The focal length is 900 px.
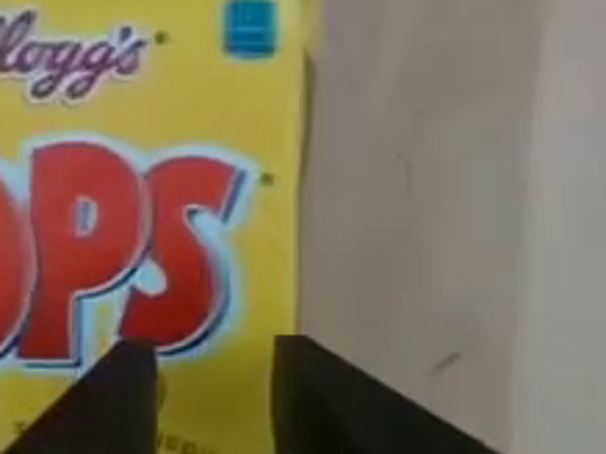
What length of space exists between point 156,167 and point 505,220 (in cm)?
7.9

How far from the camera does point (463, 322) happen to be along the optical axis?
0.542 ft

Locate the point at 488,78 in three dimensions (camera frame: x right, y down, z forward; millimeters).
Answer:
(31, -26, 166)

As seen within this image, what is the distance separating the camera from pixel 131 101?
0.349 ft

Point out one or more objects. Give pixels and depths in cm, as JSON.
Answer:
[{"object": "yellow box", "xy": [23, 242], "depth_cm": 10.3}]

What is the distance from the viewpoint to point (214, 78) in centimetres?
10.9

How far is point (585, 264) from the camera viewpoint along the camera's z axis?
0.554 ft

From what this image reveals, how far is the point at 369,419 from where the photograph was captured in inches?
3.29

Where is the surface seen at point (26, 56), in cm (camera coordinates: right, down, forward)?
(-3.3, -2.0, 10.3)

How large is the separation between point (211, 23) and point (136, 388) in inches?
1.80

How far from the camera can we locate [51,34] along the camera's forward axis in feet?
0.341

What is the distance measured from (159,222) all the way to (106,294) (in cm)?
1.1

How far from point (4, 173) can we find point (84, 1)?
0.90 inches

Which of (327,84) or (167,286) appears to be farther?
(327,84)

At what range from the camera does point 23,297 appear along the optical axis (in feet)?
0.339

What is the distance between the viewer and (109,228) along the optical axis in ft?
0.347
